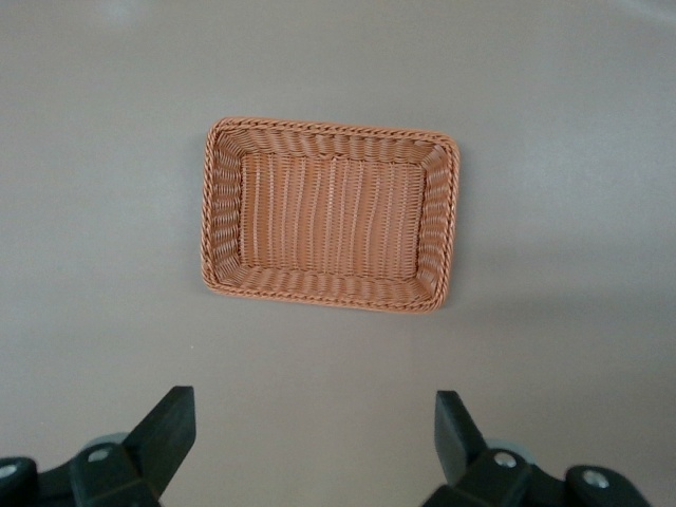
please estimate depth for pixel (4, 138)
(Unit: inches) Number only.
25.0
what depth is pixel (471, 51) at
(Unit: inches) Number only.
23.0
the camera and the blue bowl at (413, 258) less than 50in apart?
Not in frame
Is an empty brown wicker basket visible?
Yes
